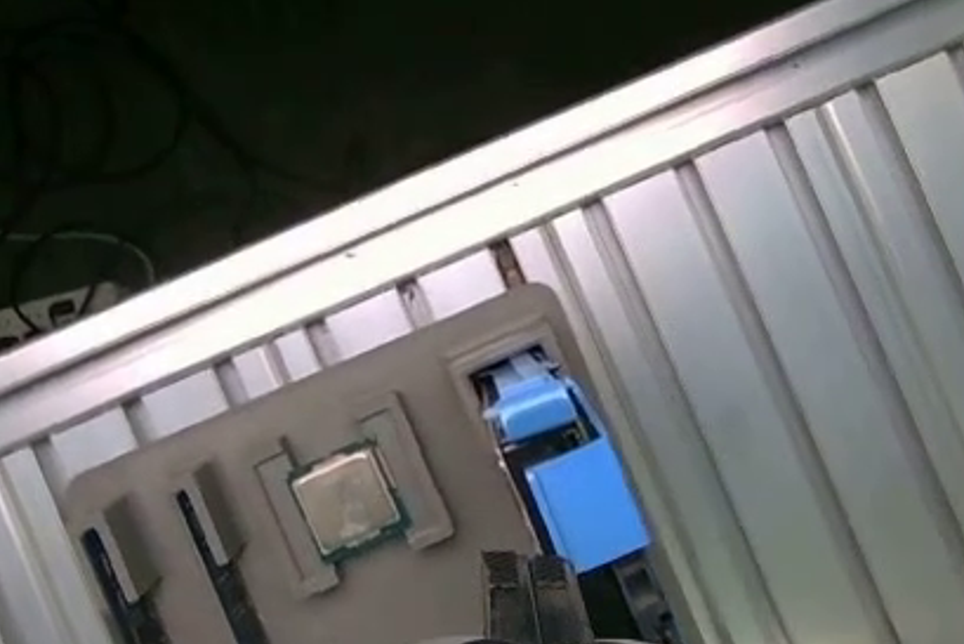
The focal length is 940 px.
### Would you mind estimating how wide the processor chip is?
About 3.5 centimeters.

### distance camera the processor chip
About 34.7 centimeters.

